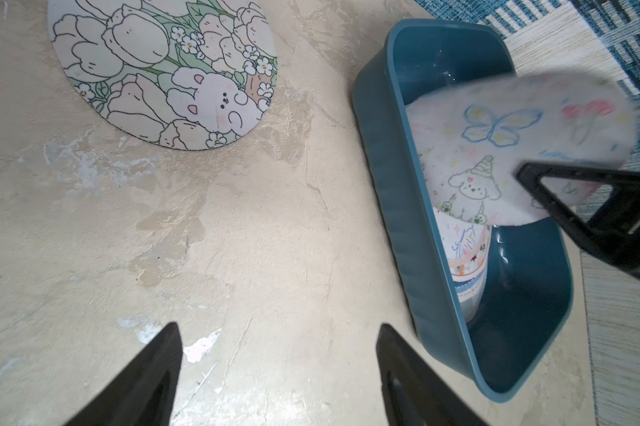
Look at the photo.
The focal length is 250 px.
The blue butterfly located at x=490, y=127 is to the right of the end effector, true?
yes
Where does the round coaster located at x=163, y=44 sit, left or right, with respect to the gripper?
left
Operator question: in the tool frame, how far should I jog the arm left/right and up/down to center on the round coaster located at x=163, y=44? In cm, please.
left 9.8 centimeters, up 9.8 centimeters
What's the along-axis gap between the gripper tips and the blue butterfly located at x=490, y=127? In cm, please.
18.1 centimeters
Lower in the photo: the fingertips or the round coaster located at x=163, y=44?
the fingertips
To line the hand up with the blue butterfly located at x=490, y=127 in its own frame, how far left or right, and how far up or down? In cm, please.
right 19.7 centimeters, up 3.4 centimeters
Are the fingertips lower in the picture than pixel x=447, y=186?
yes
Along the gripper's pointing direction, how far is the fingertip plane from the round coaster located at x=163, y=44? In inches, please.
6.7 inches
